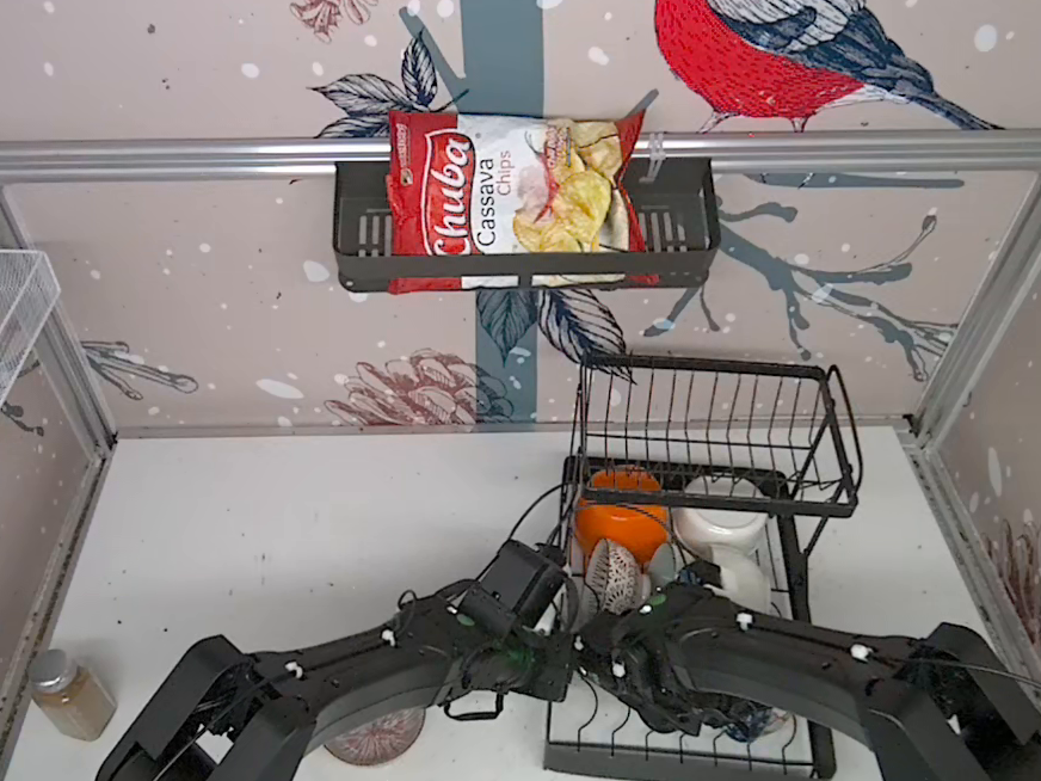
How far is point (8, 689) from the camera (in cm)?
102.9
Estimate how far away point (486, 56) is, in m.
0.904
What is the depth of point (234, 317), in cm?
113.0
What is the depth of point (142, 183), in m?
1.009
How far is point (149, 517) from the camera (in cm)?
117.1
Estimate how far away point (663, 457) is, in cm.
114.6
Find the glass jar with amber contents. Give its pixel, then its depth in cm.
(68, 694), 88.2 cm
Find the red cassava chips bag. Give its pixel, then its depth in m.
(456, 182), 0.882 m
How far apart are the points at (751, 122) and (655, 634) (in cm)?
61.2
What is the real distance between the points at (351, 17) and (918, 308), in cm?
78.1
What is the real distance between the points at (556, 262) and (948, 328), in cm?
60.4
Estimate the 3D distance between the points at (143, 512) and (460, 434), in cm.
45.1
